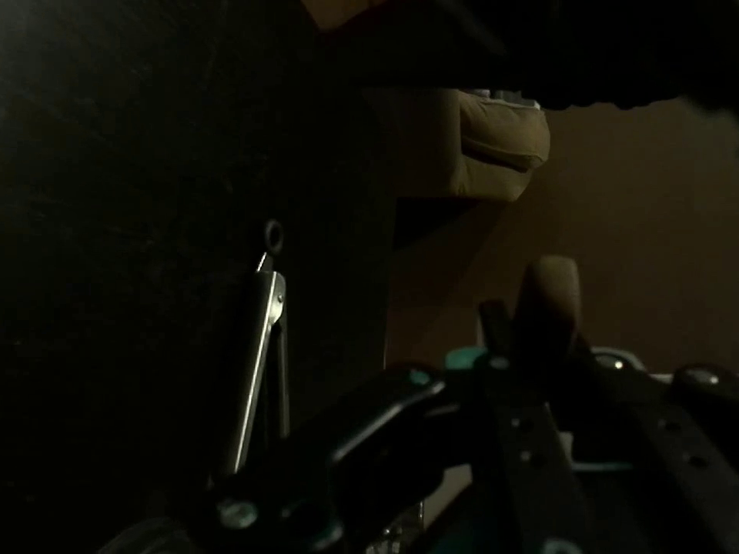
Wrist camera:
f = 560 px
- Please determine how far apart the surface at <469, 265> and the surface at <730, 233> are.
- 86.6cm
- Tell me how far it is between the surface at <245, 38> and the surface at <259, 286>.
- 15.5cm
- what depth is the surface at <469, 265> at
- 207.8cm
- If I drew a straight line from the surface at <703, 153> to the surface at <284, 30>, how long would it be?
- 188.6cm
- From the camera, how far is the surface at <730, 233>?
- 174.0cm
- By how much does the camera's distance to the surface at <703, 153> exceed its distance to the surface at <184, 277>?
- 154.1cm
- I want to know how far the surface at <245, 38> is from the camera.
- 36.0cm
